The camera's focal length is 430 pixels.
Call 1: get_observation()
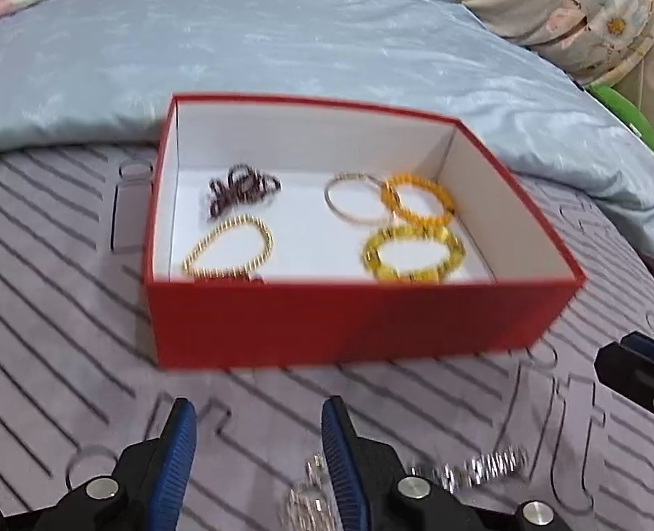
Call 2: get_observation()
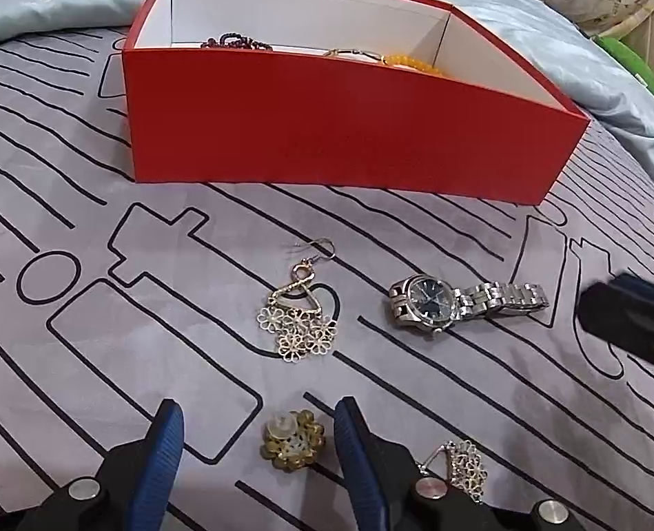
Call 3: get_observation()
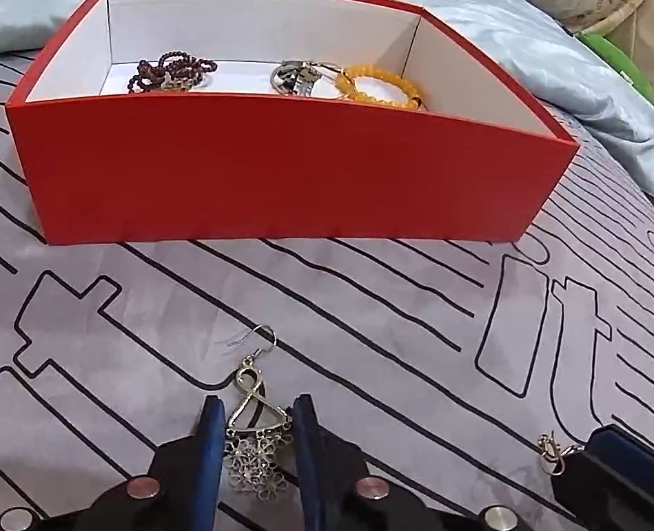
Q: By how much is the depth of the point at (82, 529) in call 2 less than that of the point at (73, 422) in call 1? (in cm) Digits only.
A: 10.1
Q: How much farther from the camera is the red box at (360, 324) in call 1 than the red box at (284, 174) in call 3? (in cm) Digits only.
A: 4.2
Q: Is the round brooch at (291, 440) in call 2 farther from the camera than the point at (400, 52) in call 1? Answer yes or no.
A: no
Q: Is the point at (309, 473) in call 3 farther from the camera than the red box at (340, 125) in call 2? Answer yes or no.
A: no
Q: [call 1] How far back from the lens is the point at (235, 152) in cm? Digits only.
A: 30.8
